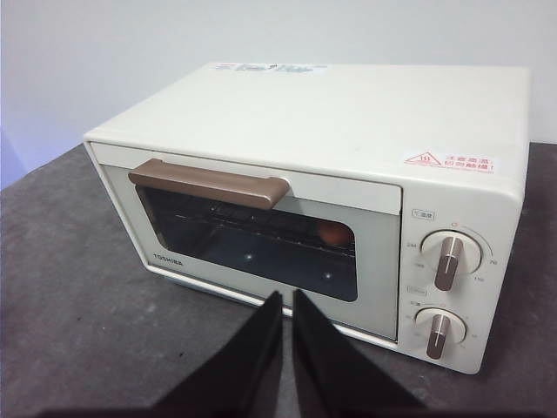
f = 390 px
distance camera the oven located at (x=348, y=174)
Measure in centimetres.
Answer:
about 26 cm
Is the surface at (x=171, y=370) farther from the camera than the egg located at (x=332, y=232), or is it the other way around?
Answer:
the surface at (x=171, y=370)
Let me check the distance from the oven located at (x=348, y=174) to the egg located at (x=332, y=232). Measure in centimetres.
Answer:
about 7 cm
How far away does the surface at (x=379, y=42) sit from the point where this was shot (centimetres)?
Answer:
about 64 cm
